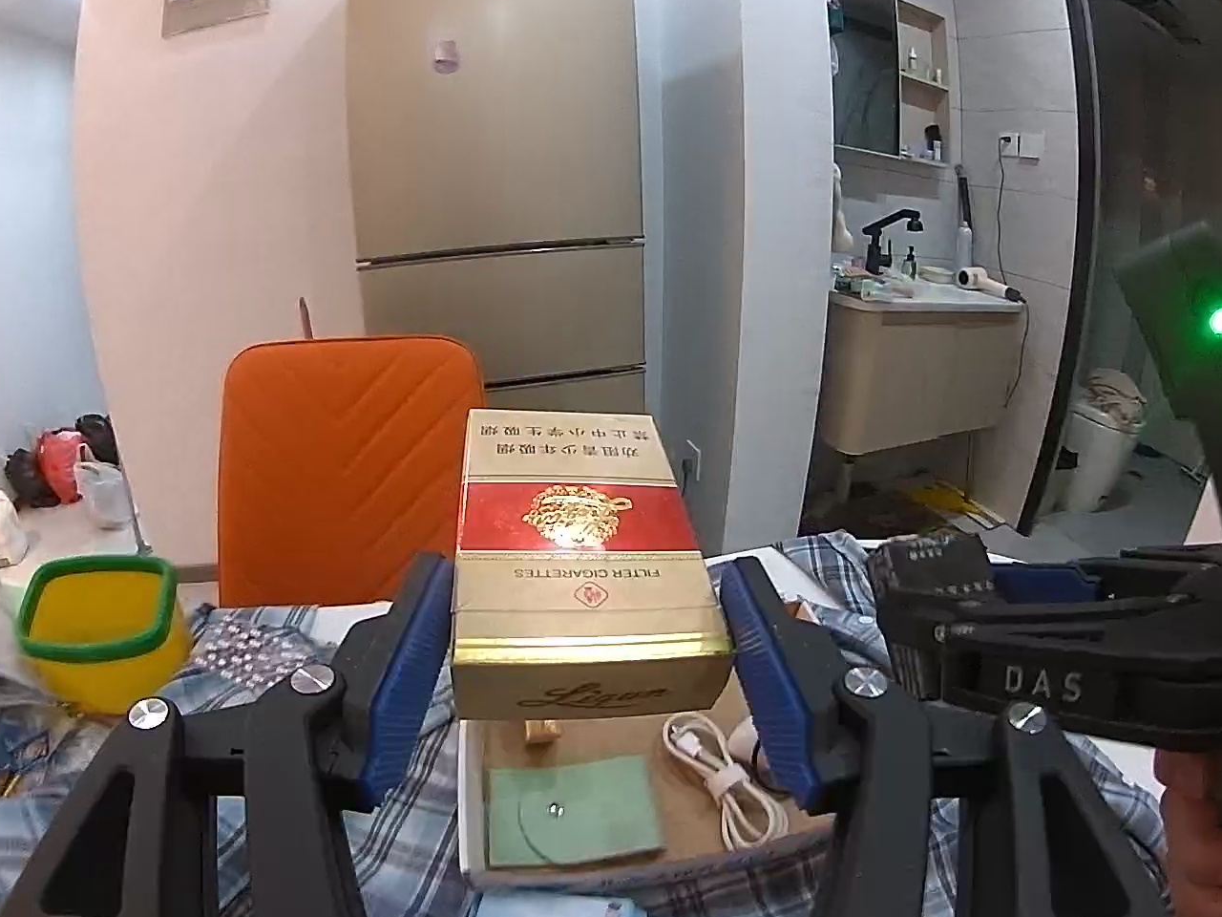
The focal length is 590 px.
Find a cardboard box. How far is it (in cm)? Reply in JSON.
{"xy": [582, 589], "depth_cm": 11.2}
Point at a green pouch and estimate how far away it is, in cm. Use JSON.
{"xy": [572, 814], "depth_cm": 27.4}
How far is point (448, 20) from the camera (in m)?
0.810
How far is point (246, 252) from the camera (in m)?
1.292
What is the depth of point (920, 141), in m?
1.605
